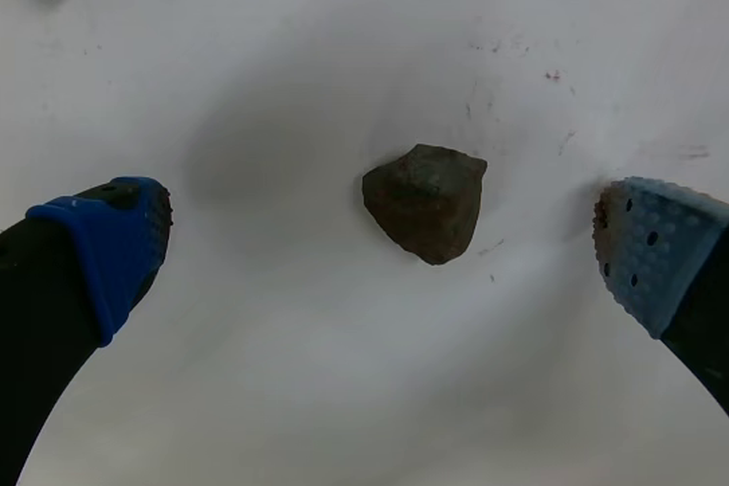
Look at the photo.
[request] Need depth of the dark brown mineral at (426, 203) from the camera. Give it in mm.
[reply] Close to 100 mm.
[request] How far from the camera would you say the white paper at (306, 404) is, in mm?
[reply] It's roughly 149 mm from the lens.
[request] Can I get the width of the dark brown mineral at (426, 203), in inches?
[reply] Looks like 1.0 in.
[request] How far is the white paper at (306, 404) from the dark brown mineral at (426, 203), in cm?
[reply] Around 8.0 cm, point to point.
